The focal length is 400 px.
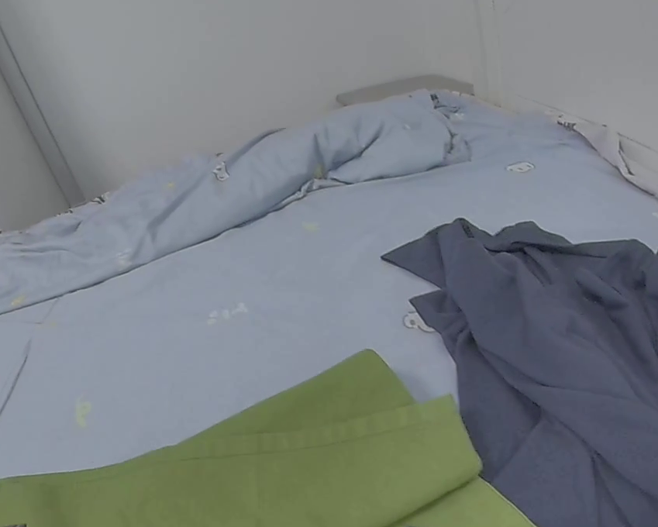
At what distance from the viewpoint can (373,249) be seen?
53.1cm

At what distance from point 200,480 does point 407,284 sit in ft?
0.990

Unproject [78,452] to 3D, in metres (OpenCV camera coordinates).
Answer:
(-0.231, 0.177, 0.301)

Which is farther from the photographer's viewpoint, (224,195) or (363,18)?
(363,18)

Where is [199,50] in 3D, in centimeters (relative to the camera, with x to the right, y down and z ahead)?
(-42.4, -79.3, 136.5)

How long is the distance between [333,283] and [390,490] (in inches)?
10.91

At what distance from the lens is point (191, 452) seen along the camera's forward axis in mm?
269

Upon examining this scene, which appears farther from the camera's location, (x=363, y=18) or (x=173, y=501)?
(x=363, y=18)

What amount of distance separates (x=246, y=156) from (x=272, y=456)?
0.604m

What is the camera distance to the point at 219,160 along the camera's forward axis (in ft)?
2.531

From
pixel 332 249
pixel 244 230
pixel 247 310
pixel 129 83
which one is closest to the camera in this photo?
pixel 247 310

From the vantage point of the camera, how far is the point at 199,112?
1.468 m

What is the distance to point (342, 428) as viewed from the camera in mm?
268

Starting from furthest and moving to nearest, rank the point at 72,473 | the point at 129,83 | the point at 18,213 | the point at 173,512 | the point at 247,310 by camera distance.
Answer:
the point at 129,83 → the point at 18,213 → the point at 247,310 → the point at 72,473 → the point at 173,512

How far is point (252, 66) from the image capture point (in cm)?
142.8

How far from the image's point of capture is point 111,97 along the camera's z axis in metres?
1.366

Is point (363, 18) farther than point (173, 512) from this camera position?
Yes

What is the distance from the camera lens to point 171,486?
25.1 centimetres

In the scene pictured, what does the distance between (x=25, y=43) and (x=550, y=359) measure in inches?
71.20

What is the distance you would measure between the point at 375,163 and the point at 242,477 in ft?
1.923

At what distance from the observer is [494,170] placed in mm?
686

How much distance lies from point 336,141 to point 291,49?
90.2 cm

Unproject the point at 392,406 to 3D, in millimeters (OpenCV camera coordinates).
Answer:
(47, 97, 275)
